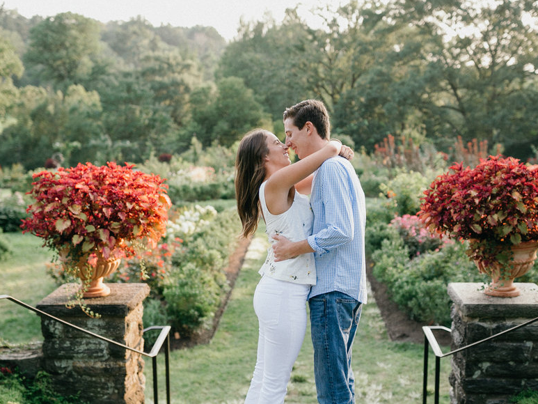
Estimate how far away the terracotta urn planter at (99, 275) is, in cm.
360.4
